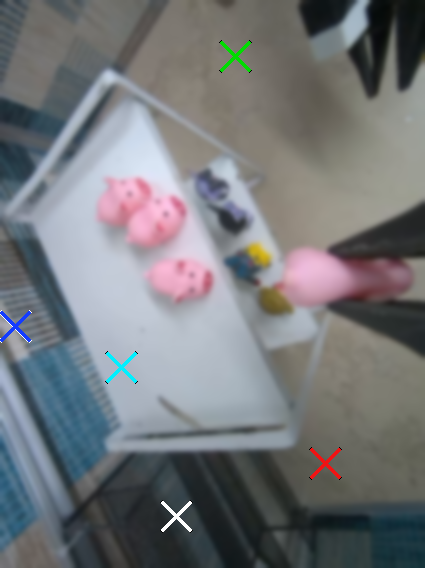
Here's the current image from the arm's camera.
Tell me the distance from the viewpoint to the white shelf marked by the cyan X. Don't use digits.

Twenty-six centimetres

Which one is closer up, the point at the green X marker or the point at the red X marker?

The point at the green X marker

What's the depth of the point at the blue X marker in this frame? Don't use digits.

Forty-three centimetres

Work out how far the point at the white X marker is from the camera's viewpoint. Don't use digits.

Forty-six centimetres

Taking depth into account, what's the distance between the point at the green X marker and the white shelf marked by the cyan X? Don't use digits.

Fifty-nine centimetres

